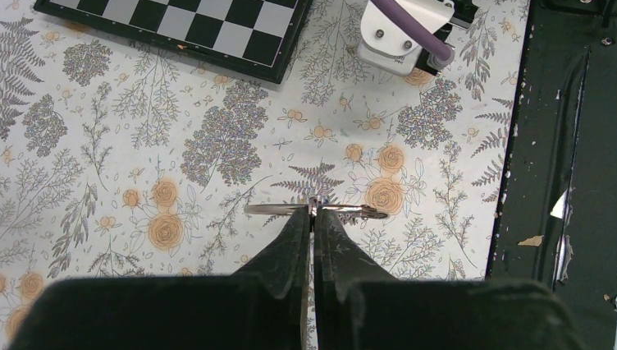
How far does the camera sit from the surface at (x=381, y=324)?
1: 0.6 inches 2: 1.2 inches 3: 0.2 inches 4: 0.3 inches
2
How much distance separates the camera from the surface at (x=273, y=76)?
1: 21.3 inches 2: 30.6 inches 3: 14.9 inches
3
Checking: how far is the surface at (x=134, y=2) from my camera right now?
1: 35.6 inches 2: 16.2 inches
2
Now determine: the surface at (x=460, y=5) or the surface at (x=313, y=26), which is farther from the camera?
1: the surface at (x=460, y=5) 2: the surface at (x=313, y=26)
2
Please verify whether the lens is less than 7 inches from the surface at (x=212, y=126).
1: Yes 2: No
2
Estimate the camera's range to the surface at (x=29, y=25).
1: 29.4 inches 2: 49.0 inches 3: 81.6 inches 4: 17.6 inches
4
